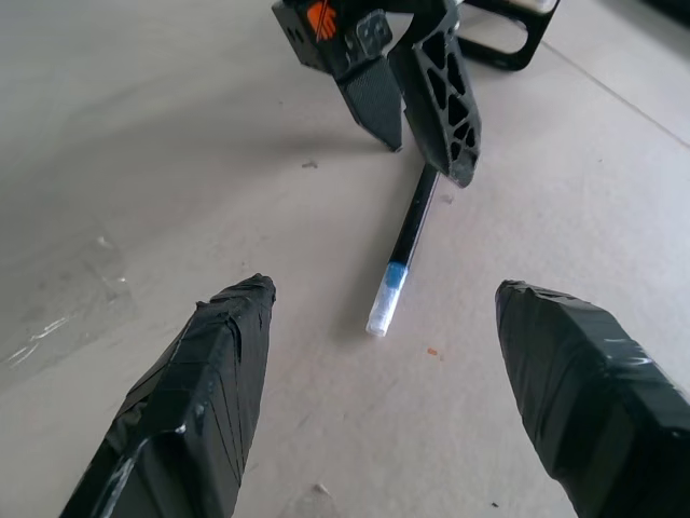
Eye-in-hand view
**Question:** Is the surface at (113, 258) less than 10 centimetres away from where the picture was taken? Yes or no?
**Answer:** No.

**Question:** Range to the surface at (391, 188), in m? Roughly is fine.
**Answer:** 0.21 metres.

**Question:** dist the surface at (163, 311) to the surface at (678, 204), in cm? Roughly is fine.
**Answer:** 26 centimetres.

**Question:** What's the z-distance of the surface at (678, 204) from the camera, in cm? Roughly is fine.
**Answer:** 22 centimetres.

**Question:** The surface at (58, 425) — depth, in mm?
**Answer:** 146 millimetres.

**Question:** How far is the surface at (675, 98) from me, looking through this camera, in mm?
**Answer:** 269 millimetres.

